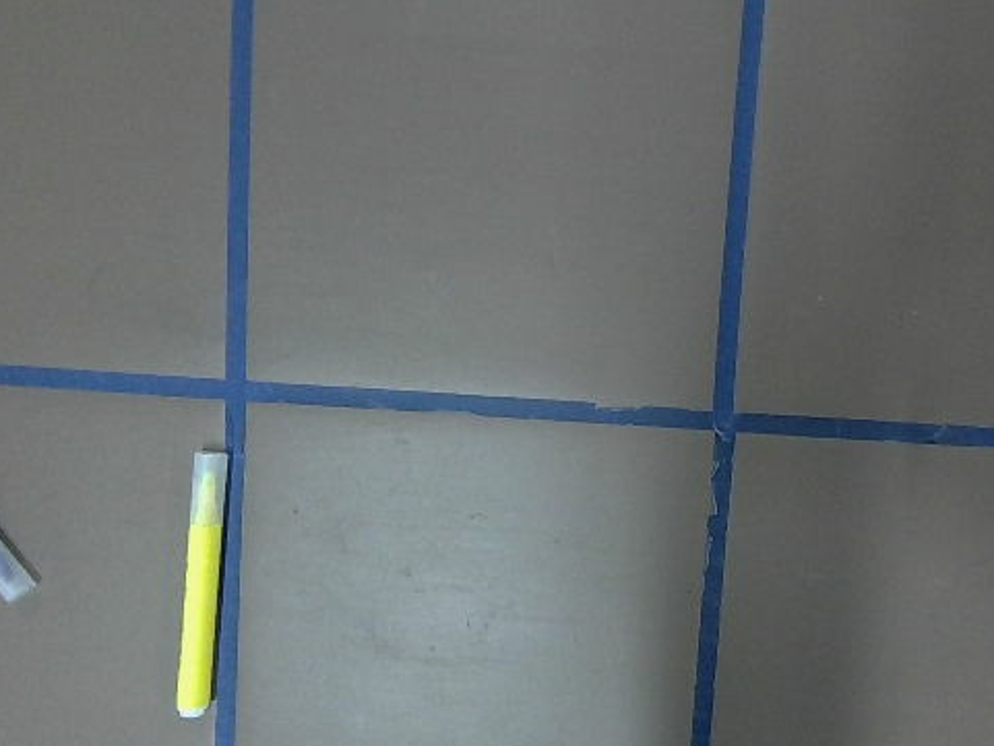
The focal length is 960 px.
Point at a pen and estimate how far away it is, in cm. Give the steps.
Pixel: (211, 461)
Edge pixels: (192, 716), (210, 452)
Span in pixels = sqrt((210 - 192)^2 + (716 - 452)^2) = 265 px
Physical span ≈ 13.2 cm
Depth = focal length * physical span / span in pixels = 960 * 13.2 / 265 = 47.8 cm
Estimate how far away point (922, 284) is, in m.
0.46
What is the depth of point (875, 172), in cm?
45.6
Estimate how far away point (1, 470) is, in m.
0.48
